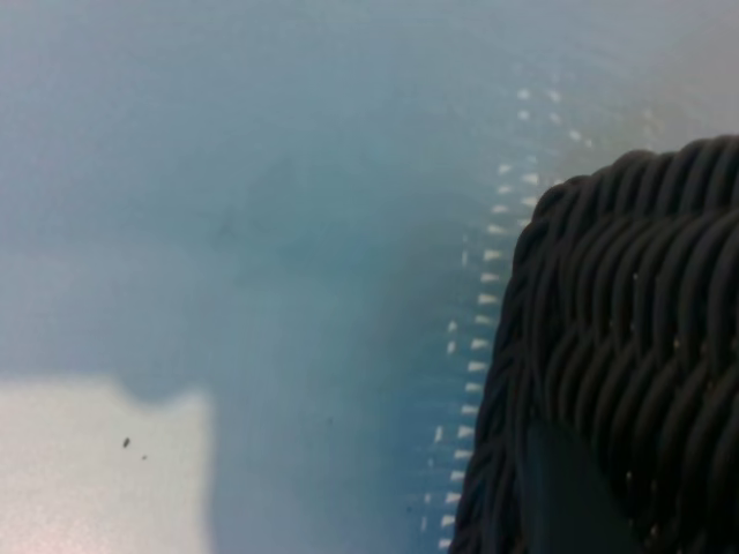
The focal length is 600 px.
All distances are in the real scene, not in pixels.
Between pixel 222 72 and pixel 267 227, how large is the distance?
0.040 metres

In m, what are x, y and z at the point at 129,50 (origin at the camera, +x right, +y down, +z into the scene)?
(-0.056, -0.048, 0.136)

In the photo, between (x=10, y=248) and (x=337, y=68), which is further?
(x=337, y=68)

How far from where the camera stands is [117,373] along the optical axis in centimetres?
14.1

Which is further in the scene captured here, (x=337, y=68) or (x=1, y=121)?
(x=337, y=68)

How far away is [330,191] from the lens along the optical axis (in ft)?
0.533

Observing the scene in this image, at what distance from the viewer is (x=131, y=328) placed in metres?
0.142

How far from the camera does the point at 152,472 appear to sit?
0.148 m

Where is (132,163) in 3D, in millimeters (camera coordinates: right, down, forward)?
(-57, -23, 140)

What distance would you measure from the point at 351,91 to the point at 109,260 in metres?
0.076

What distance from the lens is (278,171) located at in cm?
15.7

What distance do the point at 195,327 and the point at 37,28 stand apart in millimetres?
74

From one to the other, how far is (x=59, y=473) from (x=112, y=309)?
0.039 metres

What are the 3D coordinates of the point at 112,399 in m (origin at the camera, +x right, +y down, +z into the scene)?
(-0.062, 0.032, 0.141)

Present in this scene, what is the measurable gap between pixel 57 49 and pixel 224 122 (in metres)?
0.038

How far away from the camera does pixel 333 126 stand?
0.530 feet

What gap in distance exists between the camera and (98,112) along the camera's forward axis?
135 mm

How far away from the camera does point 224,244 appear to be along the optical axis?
5.95 inches

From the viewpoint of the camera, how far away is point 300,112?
158 millimetres

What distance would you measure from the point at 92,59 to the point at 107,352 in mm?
66
